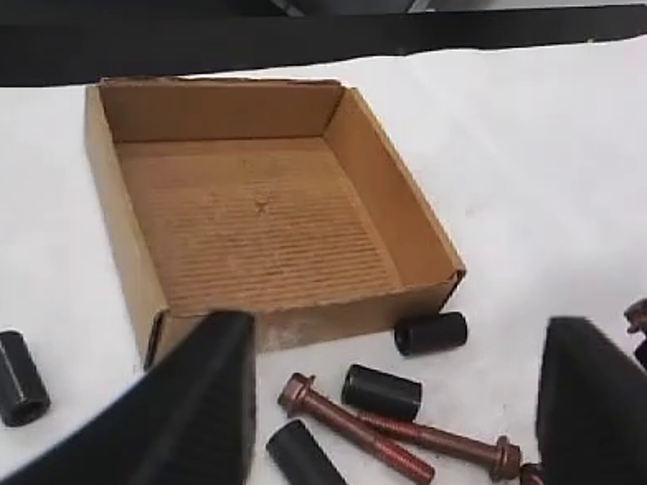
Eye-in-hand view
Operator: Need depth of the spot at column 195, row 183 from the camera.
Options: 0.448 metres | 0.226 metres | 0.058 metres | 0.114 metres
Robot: 0.448 metres
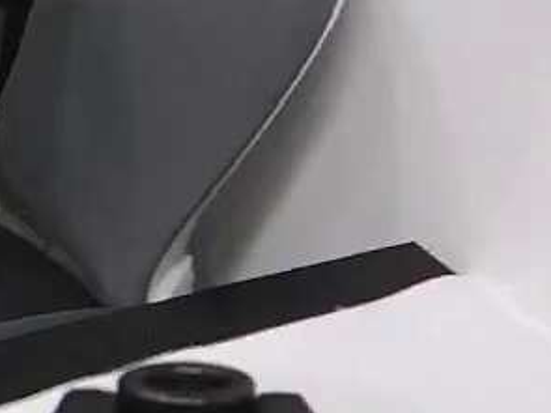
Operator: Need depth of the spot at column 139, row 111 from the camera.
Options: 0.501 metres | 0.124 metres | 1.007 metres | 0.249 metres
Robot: 1.007 metres
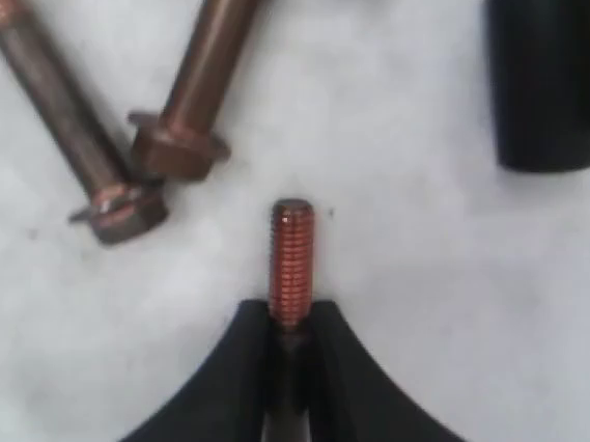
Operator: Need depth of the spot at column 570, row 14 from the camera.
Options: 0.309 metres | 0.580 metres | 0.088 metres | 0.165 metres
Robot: 0.088 metres
